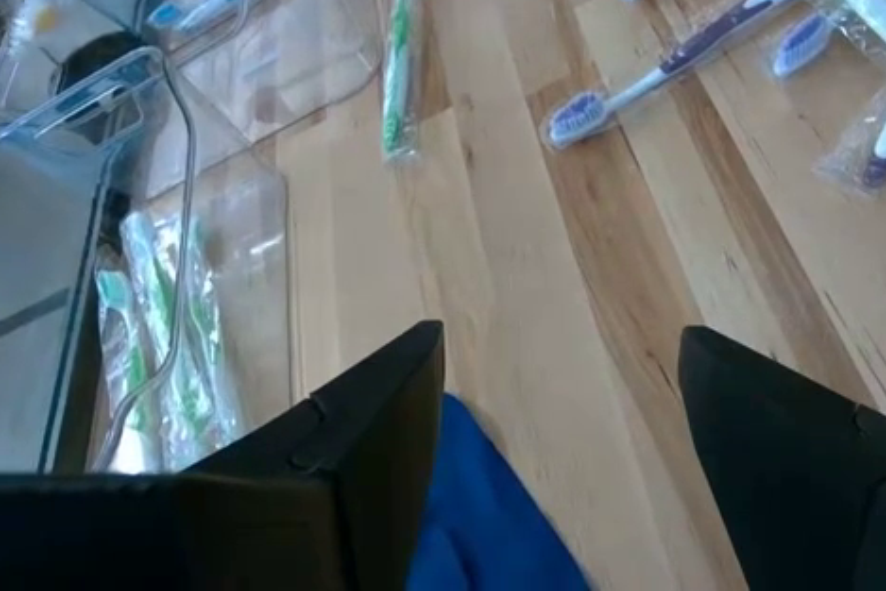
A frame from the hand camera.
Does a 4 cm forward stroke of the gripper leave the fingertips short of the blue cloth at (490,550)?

yes

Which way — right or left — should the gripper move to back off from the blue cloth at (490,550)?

right

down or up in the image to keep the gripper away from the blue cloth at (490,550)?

up

